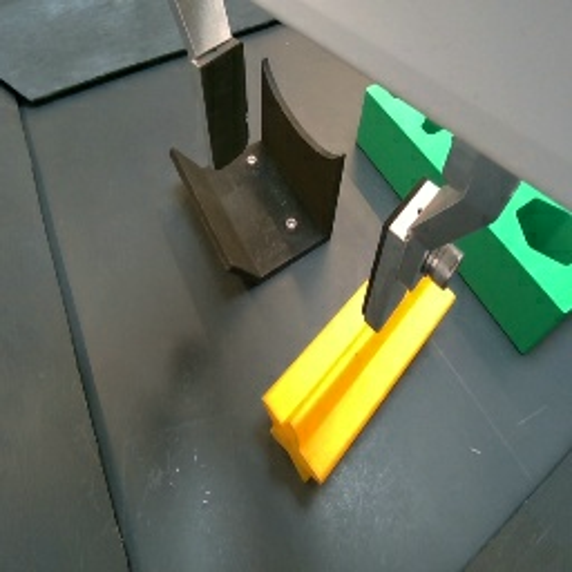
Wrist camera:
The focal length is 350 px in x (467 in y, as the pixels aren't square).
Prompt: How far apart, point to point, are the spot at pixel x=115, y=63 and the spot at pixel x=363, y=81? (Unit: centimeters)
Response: About 30.9 cm apart.

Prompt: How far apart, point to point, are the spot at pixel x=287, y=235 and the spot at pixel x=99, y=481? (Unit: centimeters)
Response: About 20.3 cm apart.

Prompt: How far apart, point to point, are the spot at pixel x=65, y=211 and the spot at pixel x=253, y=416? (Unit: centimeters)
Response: About 23.9 cm apart.

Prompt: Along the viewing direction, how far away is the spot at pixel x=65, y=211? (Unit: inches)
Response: The spot at pixel x=65, y=211 sits about 13.1 in away.

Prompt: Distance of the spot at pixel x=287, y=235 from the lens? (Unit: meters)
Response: 0.321 m, roughly.

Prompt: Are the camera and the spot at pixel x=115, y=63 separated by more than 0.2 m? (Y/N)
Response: Y

